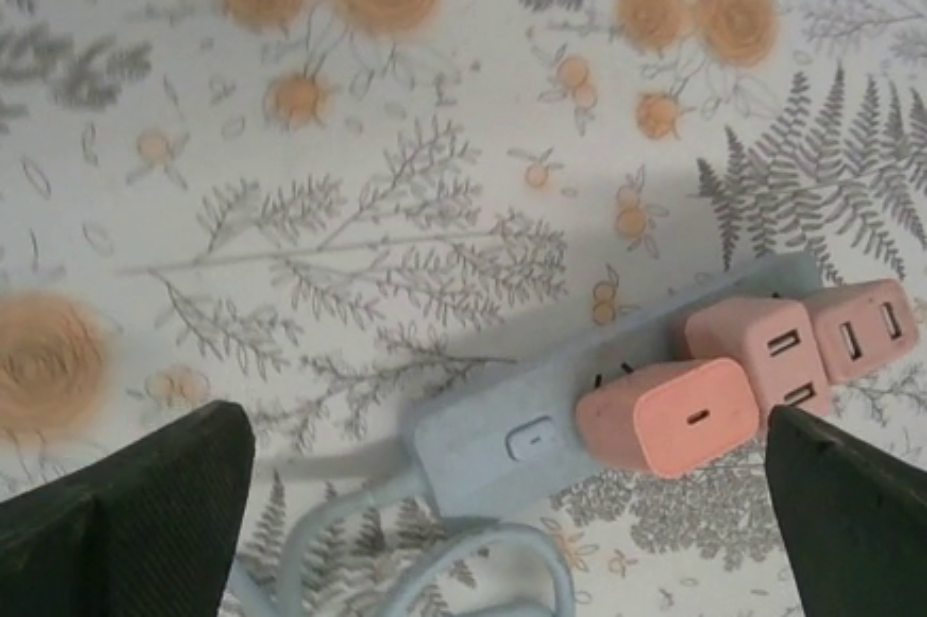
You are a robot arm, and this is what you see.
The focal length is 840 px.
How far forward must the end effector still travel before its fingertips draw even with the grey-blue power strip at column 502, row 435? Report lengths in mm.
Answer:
Something like 67 mm.
